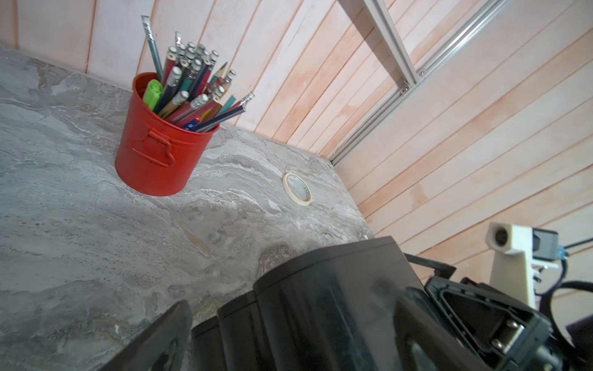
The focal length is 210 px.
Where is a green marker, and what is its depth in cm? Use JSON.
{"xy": [152, 91], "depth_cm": 19.4}
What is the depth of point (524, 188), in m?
0.531
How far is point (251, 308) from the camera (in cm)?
15.0
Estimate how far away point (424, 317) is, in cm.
7.8
